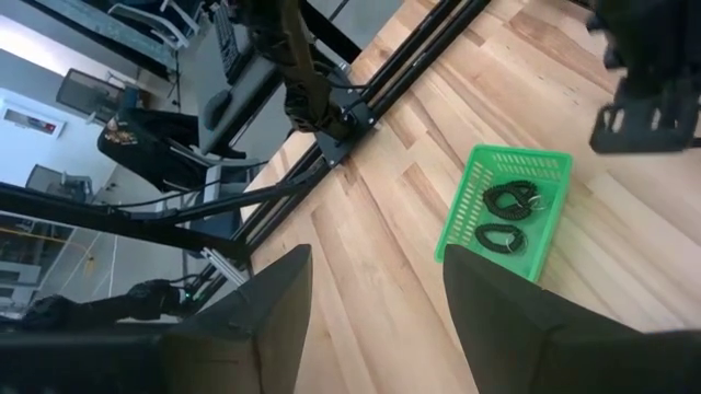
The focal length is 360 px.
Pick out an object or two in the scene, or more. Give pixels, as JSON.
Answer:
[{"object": "green basket", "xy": [455, 235]}]

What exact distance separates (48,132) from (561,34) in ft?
19.95

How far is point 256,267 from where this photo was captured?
0.78 m

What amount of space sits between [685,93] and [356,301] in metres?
0.45

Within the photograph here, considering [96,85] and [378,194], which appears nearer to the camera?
[378,194]

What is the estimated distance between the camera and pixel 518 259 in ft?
1.35

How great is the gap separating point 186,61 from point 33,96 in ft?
6.54

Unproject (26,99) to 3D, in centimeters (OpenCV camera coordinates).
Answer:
(-410.3, -128.1, 448.6)

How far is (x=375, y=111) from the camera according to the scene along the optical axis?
0.64 metres

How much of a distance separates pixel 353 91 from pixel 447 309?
42.7 centimetres

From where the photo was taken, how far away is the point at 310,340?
60.4 cm

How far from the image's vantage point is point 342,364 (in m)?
0.54

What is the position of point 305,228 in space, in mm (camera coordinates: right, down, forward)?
(-84, 58, 703)

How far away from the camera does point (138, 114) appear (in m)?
1.56

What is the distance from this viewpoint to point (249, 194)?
0.69 m

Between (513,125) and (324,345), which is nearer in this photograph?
(513,125)

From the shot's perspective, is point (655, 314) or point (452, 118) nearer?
point (655, 314)

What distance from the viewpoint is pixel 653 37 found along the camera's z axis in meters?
0.24
